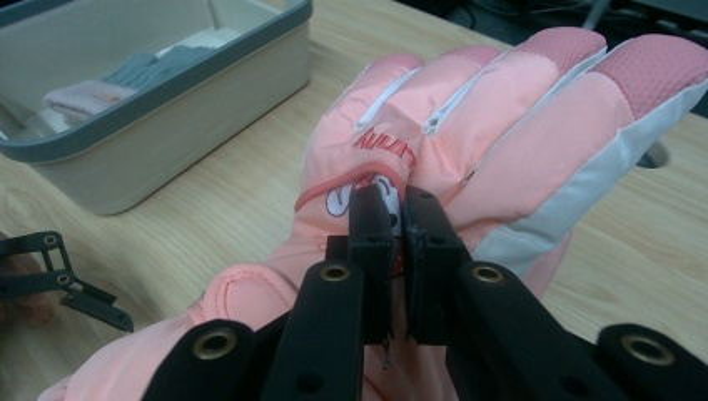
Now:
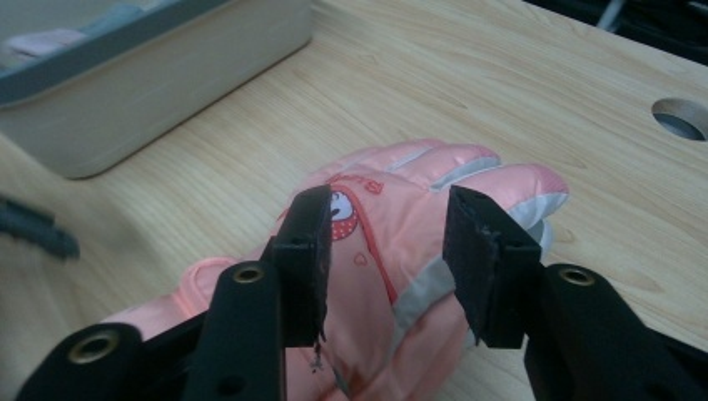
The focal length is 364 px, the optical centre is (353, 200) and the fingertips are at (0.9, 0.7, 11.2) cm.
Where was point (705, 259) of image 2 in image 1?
[651, 273]
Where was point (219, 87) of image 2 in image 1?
[231, 128]
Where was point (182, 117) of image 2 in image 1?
[199, 156]
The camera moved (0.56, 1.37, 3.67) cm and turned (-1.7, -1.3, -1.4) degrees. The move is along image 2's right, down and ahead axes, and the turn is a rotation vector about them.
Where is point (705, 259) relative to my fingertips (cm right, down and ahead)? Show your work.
In image 1: (651, 273)
Lens distortion: small
Without the rotation = (651, 273) rotated by (1.7, 1.3, 1.4) degrees = (661, 271)
Parallax in x = 661 - 705 = -44 px
Pixels from centre = 661 - 353 = 308 px
Depth = (focal length · move right - pixels from centre · move ahead) / parallax = (364 · 0.56 - 308 · 3.67) / (-44) = (203.84 - 1130.36) / (-44) = -926.52 / (-44) = 21.1 cm
Right of the camera ≈ 20.6 cm
Down from the camera ≈ 3.5 cm
Offset = (right, down, depth) - fingertips = (20.6, 3.5, 21.1) - (0.9, 0.7, 11.2) = (19.7, 2.8, 9.9) cm
If I closed now, would that point be between the fingertips? no
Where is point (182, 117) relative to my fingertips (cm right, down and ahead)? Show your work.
In image 1: (199, 156)
Lens distortion: small
Without the rotation = (199, 156) rotated by (1.7, 1.3, 1.4) degrees = (209, 142)
Parallax in x = 209 - 182 = 27 px
Pixels from centre = 209 - 353 = -144 px
Depth = (focal length · move right - pixels from centre · move ahead) / parallax = (364 · 0.56 - (-144) · 3.67) / 27 = (203.84 - (-528.48)) / 27 = 732.32 / 27 = 27.1 cm
Right of the camera = (x - centre x) · depth / focal length = (182 - 353) · 27.1 / 364 = -12.7 cm
Down from the camera = (y - centre y) · depth / focal length = (117 - 200) · 27.1 / 364 = -6.2 cm
Offset = (right, down, depth) - fingertips = (-12.7, -6.2, 27.1) - (0.9, 0.7, 11.2) = (-13.6, -6.9, 15.9) cm
If I closed now, would that point be between the fingertips? no
